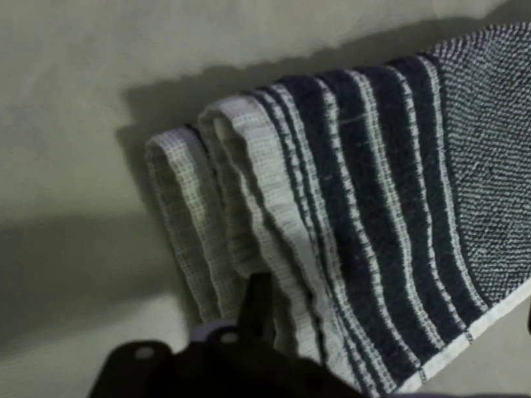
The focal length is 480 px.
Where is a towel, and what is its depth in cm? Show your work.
Location: (406, 183)
Edges: (390, 62), (461, 351)
Apparent size = sqrt((461 - 390)**2 + (351 - 62)**2) = 298 px
Physical size ~ 13.5 cm
Depth = focal length * physical size / apparent size = 480 * 13.5 / 298 = 21.7 cm
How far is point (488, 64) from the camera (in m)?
0.239
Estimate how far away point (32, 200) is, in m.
0.157
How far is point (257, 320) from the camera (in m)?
0.126
